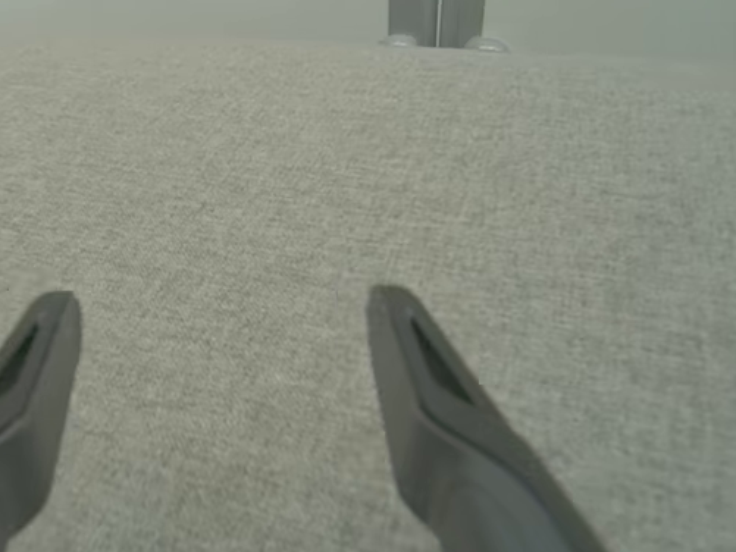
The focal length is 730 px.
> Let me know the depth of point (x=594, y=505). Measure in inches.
4.8
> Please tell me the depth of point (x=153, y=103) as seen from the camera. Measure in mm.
236
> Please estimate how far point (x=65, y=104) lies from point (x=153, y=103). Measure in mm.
33
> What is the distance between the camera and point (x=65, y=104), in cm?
23.7
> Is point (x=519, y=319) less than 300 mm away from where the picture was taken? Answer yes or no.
Yes.
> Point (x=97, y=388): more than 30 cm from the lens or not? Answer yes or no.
No.
